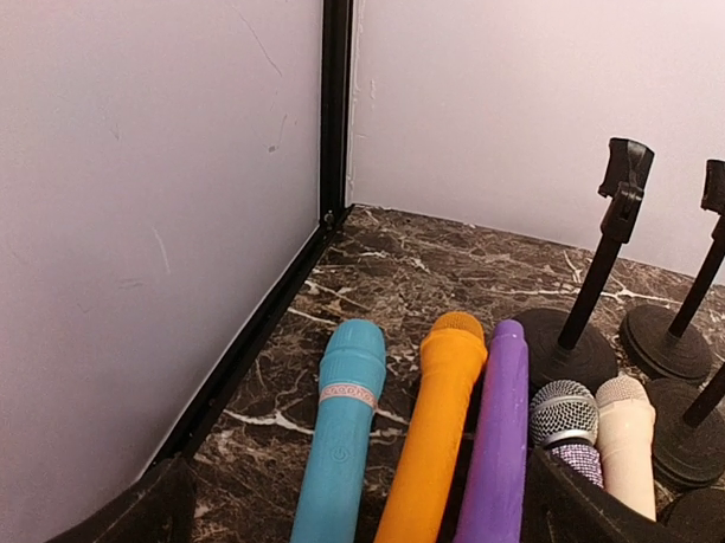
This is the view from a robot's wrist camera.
Query: Using depth, how far is the spot at (380,84) from the spot at (537,463)?
Result: approximately 49 centimetres
Query: What's farther from the viewpoint: the spot at (414,63) or the spot at (181,419)?
Result: the spot at (414,63)
Query: At what distance from the camera does the spot at (537,463) appear?
Result: approximately 9 centimetres
